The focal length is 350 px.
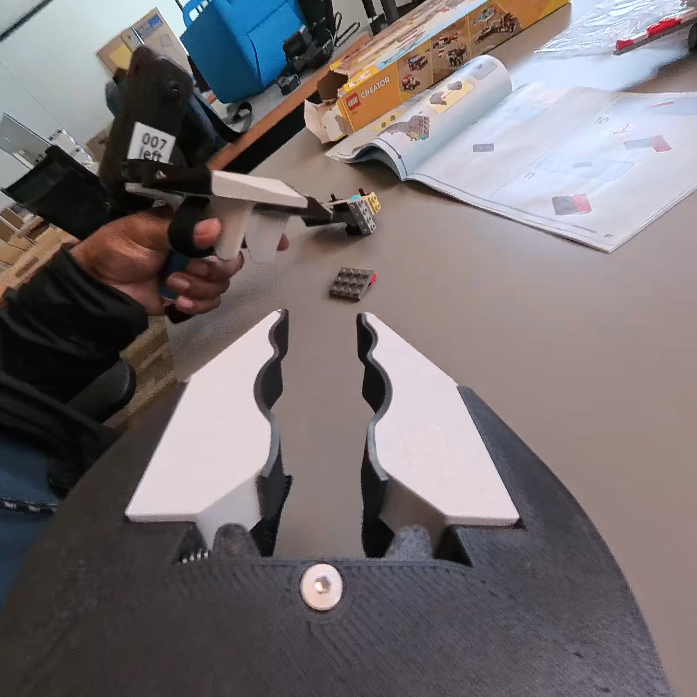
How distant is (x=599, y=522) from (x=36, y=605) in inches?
6.19

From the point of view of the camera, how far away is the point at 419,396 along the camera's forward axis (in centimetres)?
9.3

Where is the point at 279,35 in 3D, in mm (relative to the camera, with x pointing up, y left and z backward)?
(1067, 239, -1175)

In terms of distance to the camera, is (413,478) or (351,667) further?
(413,478)

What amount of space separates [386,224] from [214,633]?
0.30 metres

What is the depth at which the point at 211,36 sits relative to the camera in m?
1.17

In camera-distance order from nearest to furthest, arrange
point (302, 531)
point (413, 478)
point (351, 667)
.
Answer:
1. point (351, 667)
2. point (413, 478)
3. point (302, 531)

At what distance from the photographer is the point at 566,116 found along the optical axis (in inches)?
10.77

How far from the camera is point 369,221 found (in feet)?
0.97

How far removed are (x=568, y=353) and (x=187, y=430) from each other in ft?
0.55

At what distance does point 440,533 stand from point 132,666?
50mm

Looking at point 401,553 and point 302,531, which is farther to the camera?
point 302,531

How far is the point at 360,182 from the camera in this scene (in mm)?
372

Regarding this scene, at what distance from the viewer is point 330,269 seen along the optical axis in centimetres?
30.1

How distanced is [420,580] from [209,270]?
0.890 ft

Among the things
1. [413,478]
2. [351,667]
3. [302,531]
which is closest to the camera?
[351,667]

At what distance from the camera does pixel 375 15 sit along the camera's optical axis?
3.10 metres

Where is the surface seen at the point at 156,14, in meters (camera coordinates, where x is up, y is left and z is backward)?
(4.531, 2.613, -4.542)

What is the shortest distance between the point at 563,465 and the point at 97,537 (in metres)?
0.15

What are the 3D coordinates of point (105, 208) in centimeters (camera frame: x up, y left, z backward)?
(51.3, 89.3, -122.2)

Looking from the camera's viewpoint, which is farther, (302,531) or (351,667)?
(302,531)

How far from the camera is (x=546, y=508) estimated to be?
6.9cm

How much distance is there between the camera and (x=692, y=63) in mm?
252
